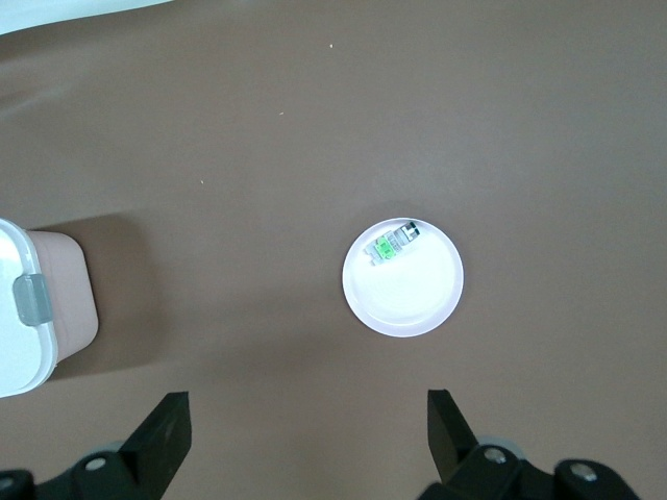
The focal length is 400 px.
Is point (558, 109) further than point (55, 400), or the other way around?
point (55, 400)

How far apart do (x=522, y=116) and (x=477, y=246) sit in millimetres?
209

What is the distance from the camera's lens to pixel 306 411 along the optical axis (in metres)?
0.66

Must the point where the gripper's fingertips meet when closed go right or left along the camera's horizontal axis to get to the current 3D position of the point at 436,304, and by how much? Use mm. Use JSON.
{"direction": "right", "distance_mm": 168}

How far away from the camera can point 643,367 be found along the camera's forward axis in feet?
2.03

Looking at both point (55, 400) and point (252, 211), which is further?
point (55, 400)

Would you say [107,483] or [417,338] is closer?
[107,483]

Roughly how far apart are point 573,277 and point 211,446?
0.65 metres

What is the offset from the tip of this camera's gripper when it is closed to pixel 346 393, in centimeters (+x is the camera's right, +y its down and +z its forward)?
(2.8, 17.0, 48.9)

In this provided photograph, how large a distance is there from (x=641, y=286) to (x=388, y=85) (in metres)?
0.50

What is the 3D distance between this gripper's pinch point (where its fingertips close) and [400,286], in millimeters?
484

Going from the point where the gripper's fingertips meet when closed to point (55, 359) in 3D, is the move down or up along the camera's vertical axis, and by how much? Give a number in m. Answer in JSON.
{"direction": "down", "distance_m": 0.086}

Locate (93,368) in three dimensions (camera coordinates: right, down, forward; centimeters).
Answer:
(-41.2, 19.8, 67.9)

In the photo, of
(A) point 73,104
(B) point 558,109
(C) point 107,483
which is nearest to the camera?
(C) point 107,483

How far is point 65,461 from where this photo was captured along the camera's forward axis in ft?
2.27

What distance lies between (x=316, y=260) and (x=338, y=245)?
0.141ft

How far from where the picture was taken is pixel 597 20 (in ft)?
1.95

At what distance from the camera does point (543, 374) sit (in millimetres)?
630

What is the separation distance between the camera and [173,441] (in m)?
0.13

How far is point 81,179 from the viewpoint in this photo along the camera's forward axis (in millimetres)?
660

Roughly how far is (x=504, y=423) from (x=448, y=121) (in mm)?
484

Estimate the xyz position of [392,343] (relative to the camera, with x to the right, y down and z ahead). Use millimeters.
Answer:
(90, 146, 643)

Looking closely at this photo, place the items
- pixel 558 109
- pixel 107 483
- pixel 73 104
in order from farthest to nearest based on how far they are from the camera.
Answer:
1. pixel 73 104
2. pixel 558 109
3. pixel 107 483

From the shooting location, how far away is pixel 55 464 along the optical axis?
69.4 cm

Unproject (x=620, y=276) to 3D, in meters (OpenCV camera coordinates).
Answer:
(0.437, 0.038, 0.613)

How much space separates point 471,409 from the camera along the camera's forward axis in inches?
25.22

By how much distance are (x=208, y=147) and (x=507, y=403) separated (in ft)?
2.06
